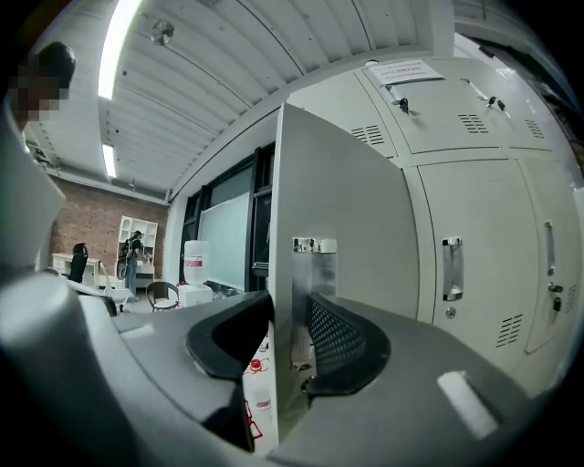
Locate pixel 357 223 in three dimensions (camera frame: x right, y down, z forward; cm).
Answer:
(6.0, -0.5, 12.1)

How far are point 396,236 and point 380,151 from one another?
21.7 centimetres

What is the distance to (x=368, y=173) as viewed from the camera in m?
0.138

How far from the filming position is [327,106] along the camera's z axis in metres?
0.334

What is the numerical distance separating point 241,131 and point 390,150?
6.058ft

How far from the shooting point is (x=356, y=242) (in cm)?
11.8

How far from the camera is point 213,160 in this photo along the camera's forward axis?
75.90 inches

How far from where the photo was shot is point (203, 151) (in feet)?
6.574

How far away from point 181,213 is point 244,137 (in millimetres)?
2687

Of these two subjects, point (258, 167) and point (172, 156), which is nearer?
point (258, 167)

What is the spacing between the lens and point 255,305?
8.0 cm

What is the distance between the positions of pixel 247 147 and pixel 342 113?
176.7 centimetres

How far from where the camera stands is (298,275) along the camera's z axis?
96 millimetres

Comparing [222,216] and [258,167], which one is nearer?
[258,167]

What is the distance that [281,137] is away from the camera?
10.6cm

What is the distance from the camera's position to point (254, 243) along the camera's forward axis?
1.459 m

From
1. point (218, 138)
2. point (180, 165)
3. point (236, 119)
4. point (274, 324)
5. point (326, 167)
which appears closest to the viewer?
point (274, 324)

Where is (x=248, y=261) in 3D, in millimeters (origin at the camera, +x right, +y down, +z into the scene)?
(-462, 334, 1402)

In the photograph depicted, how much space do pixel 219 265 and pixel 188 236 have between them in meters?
1.623

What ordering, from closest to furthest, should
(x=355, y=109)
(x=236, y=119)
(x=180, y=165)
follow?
(x=355, y=109) → (x=236, y=119) → (x=180, y=165)

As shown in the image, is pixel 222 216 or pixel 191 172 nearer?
pixel 222 216

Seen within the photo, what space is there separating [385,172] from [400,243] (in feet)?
0.307

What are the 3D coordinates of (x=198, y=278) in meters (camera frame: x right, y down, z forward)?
(-0.943, 0.493, 1.190)
